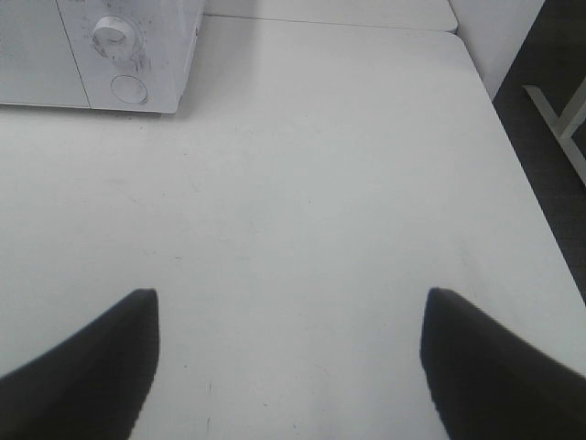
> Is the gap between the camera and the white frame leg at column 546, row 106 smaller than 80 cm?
No.
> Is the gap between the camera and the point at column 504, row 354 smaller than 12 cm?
Yes.
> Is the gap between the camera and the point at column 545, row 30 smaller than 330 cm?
Yes.
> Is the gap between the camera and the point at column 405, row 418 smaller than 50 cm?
Yes.
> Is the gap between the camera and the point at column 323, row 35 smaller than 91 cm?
Yes.
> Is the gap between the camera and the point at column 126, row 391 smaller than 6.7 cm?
No.
